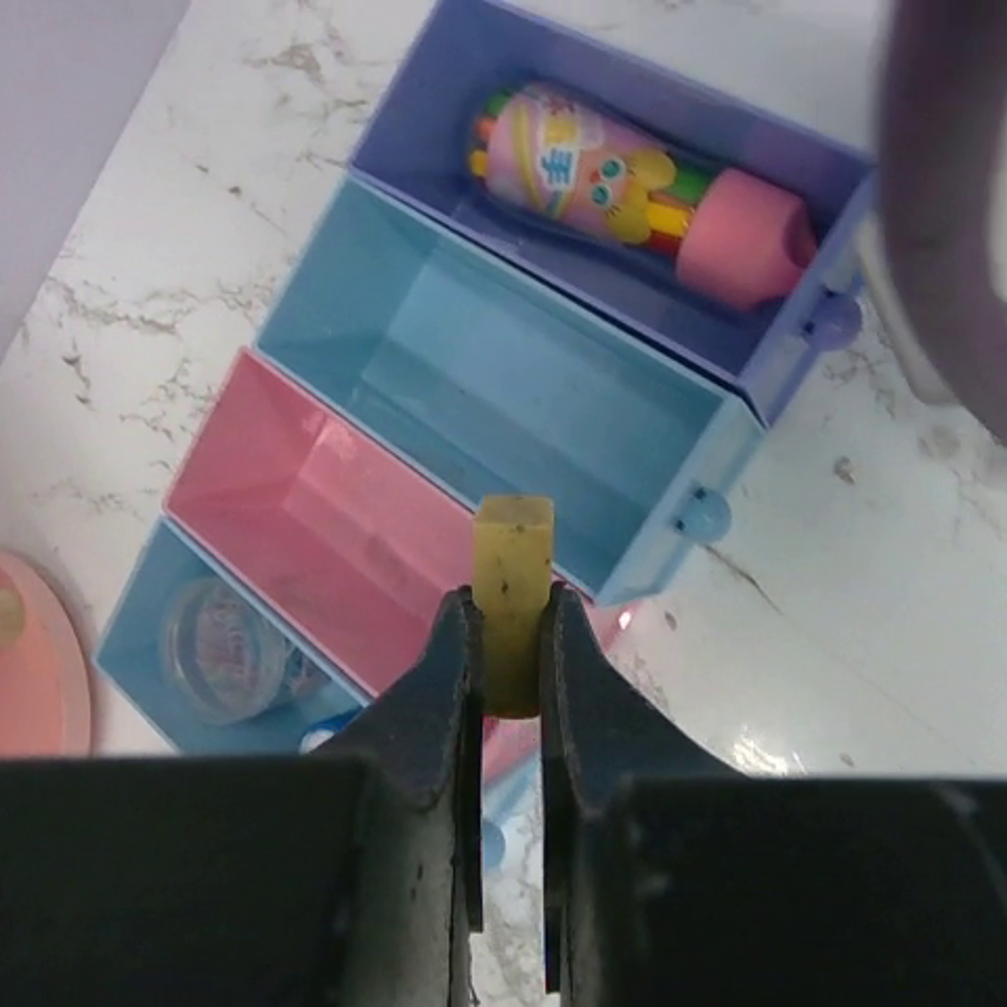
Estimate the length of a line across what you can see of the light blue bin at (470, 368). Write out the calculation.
True span ≈ 18.1 cm
Opposite edges: (291, 281), (722, 532)
Apparent span = √((722 − 291)² + (532 − 281)²) = 499 px
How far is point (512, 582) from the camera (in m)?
0.134
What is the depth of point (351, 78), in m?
0.382
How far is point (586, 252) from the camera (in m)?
0.333
